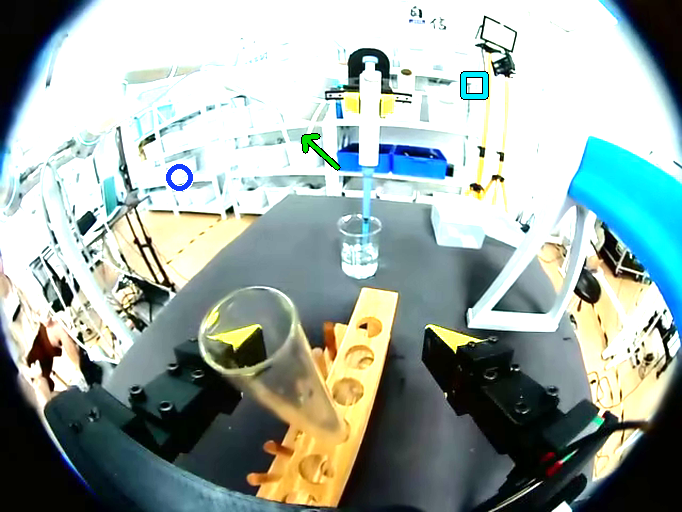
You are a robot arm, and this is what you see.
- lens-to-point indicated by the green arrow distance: 2.1 metres
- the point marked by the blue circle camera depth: 2.3 metres
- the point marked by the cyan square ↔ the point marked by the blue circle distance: 3.5 metres
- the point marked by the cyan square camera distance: 1.3 metres
